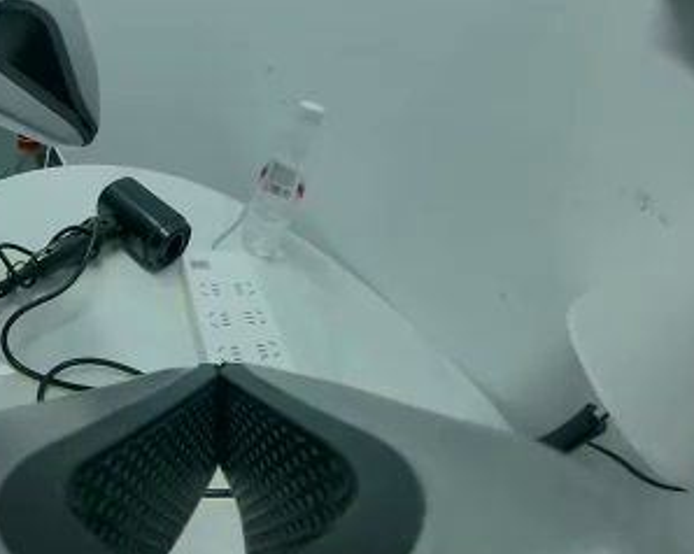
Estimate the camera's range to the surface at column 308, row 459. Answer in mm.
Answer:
Maybe 75 millimeters.
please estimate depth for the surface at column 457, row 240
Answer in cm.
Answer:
48.9 centimeters, roughly.
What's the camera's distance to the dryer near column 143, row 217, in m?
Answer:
Close to 0.360 meters.
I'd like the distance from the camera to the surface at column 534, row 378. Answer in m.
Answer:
Maybe 0.489 meters.
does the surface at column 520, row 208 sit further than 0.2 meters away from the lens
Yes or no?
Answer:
yes
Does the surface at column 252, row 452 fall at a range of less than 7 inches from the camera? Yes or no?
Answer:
yes
